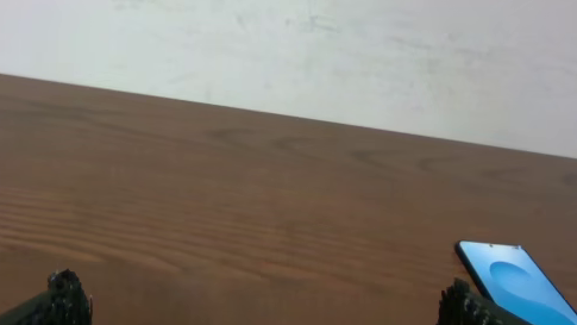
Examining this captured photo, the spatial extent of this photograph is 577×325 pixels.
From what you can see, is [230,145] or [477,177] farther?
[477,177]

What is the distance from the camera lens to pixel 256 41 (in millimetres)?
575

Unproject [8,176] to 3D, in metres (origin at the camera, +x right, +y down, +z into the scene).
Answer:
(-0.280, 0.014, 0.366)

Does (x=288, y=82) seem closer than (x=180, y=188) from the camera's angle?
No

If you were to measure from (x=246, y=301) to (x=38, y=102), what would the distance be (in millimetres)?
430

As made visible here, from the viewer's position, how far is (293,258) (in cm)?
34.8

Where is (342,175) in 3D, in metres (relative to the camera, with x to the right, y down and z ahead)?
(0.067, 0.017, 0.500)

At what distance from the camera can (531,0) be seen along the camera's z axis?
56.2cm

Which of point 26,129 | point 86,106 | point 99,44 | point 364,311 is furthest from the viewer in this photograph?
point 99,44

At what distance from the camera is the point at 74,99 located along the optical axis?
1.788 feet

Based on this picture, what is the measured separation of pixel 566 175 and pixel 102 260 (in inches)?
26.74

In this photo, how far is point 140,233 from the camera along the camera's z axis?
13.20 inches

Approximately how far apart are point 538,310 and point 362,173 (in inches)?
9.34

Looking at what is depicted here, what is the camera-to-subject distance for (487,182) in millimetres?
560

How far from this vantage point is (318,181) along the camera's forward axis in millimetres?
474

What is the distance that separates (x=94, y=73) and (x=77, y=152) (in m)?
0.217

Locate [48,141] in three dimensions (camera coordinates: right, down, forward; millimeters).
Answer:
(-284, -25, 437)

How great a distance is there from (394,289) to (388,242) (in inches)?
2.53

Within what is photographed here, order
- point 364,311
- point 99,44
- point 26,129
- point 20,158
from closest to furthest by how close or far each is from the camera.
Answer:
point 364,311 → point 20,158 → point 26,129 → point 99,44

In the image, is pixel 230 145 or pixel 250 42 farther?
pixel 250 42

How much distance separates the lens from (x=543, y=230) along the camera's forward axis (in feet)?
1.567

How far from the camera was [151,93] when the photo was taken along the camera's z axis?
0.608 metres

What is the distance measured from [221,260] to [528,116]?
0.573 m
